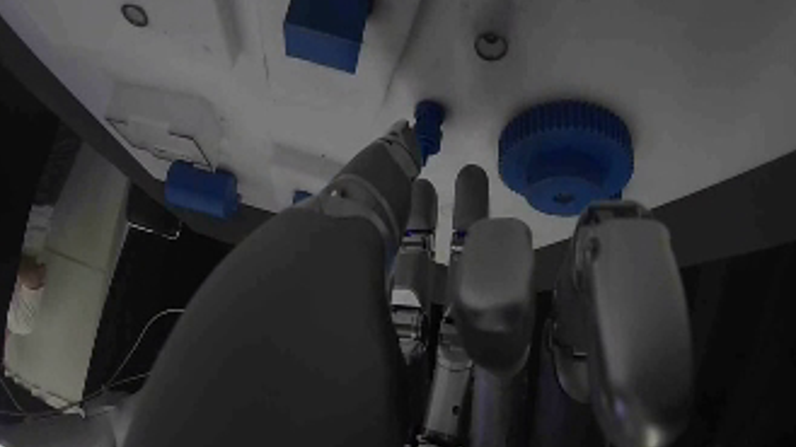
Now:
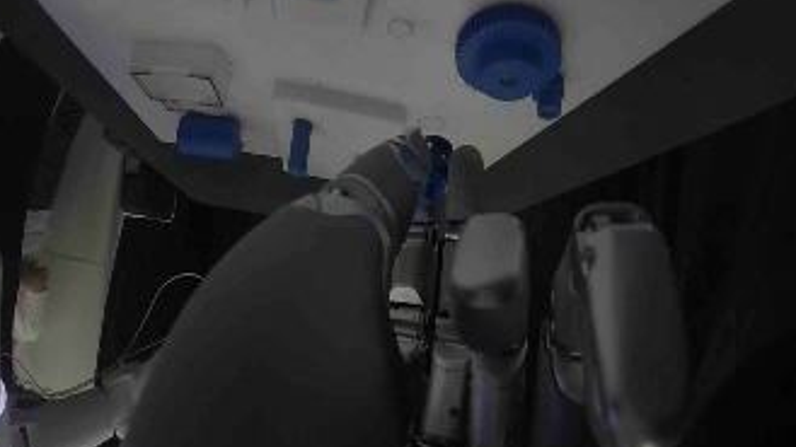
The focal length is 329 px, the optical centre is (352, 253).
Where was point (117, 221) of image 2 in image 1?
[121, 229]
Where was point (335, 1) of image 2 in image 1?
[345, 75]
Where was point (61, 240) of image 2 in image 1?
[63, 238]
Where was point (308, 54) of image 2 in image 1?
[312, 123]
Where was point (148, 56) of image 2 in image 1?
[127, 102]
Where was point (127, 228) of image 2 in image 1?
[130, 239]
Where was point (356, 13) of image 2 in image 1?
[375, 89]
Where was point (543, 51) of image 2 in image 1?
[610, 167]
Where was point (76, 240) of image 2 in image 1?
[77, 243]
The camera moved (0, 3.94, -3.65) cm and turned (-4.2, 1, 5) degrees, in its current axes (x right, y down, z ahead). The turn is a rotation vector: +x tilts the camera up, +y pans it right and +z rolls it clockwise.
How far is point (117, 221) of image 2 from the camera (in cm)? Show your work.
In image 1: (121, 229)
Lens distortion: too large to triangulate
Estimated depth ≈ 147.3 cm
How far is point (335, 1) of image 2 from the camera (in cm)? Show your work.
In image 1: (345, 75)
Lens distortion: too large to triangulate
Estimated depth ≈ 14.7 cm
